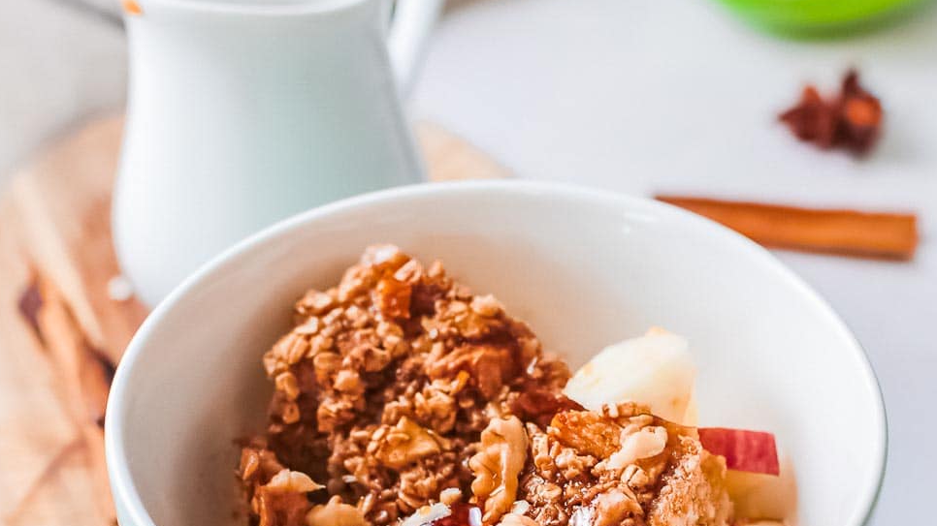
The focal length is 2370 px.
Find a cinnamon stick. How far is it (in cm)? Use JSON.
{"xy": [810, 226], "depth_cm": 53.6}
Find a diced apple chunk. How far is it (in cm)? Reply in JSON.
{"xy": [640, 377], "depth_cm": 39.5}
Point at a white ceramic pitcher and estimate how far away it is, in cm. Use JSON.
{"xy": [263, 70], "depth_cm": 45.7}
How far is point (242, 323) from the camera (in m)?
0.408
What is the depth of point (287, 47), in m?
0.454
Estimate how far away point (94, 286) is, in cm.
51.1
